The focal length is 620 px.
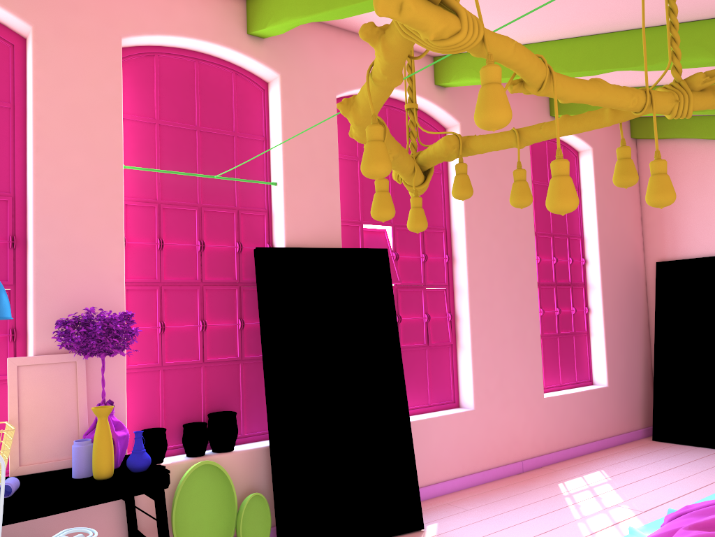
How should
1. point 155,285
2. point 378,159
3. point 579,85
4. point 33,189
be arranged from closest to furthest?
point 378,159 → point 579,85 → point 33,189 → point 155,285

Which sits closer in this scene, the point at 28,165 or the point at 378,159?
the point at 378,159

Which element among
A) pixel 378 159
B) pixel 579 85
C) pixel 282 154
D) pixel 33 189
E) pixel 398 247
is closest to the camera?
pixel 378 159

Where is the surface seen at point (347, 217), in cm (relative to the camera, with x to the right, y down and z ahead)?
(-9, -52, 551)

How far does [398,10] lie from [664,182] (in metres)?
1.26

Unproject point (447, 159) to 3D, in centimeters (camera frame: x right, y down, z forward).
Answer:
(44, -57, 304)

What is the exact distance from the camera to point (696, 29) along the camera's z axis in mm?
4042

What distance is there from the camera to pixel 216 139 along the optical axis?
4.80m

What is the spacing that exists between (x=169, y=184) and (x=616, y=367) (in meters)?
5.70

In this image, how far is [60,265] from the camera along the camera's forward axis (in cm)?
386

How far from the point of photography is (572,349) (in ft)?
24.2

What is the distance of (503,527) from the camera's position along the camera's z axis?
472 centimetres

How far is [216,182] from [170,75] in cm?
85

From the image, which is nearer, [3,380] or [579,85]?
[579,85]

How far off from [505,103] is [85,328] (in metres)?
2.90

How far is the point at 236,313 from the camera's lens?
188 inches

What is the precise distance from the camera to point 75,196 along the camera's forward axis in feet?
13.0

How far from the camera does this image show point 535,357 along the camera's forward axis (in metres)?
6.59

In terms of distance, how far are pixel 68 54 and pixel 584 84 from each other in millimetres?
3319

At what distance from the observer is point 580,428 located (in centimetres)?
698

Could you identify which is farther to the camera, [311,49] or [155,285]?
[311,49]

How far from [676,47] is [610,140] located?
578 centimetres

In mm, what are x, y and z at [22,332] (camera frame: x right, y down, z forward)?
(-2102, 356, 3888)
